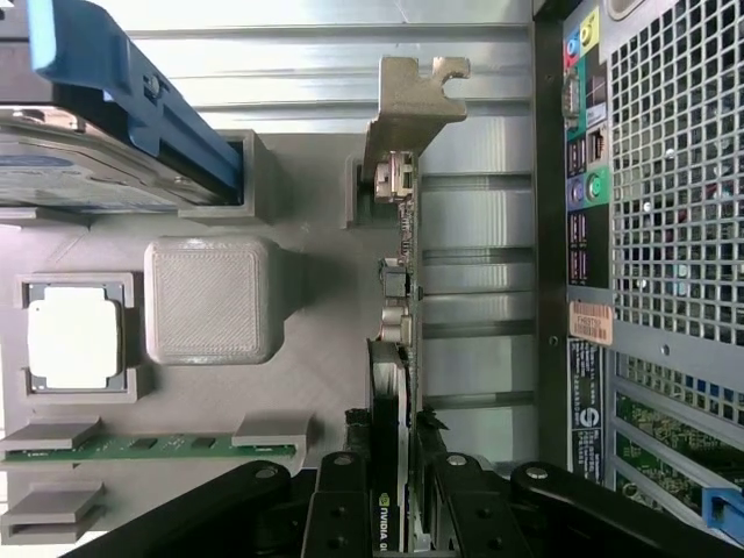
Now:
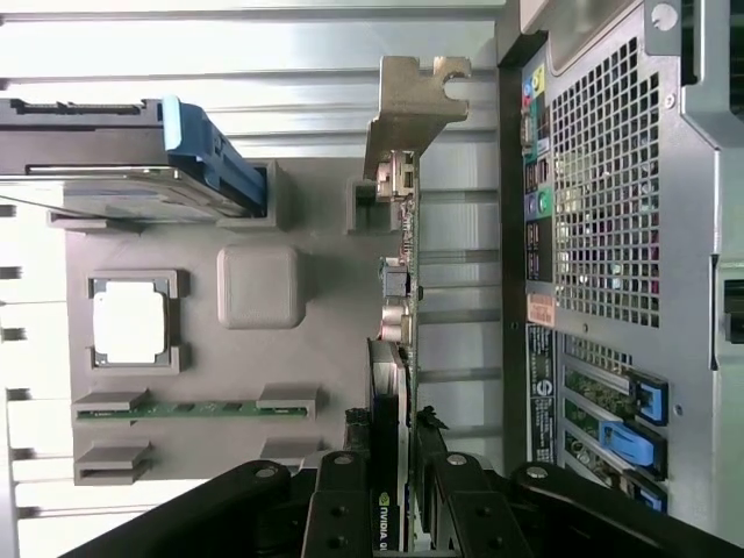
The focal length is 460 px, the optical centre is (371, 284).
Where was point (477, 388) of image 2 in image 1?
[503, 416]
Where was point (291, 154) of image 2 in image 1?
[281, 129]
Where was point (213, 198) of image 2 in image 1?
[158, 173]
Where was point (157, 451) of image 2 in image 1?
[111, 496]
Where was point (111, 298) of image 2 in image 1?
[50, 307]
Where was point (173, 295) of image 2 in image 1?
[129, 304]
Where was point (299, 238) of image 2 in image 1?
[286, 232]
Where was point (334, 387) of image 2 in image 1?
[330, 416]
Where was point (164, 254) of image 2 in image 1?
[119, 252]
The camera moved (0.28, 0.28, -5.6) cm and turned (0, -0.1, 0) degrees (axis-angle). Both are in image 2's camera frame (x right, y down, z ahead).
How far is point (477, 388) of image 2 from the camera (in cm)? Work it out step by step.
In image 1: (503, 416)
Lens distortion: small
Corrected for the turn = (503, 416) rotated by (0, 0.1, 0) degrees = (504, 416)
Shift in y = 416 - 388 = 28 px
Pixels from centre = 416 - 284 = 132 px
Depth = (focal length * move down - pixels from centre * move ahead) / shift = (460 * 0.28 - 132 * (-5.6)) / 28 = (128.8 - (-739.2)) / 28 = 868 / 28 = 31.0 cm
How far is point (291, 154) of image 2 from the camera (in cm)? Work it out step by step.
In image 1: (281, 129)
Lens distortion: small
Corrected for the turn = (281, 129) rotated by (0, 0.1, 0) degrees = (282, 129)
Shift in y = 129 - 154 = -25 px
Pixels from centre = 129 - 284 = -155 px
Depth = (focal length * move down - pixels from centre * move ahead) / shift = (460 * 0.28 - (-155) * (-5.6)) / (-25) = (128.8 - 868) / (-25) = -739.2 / (-25) = 29.6 cm
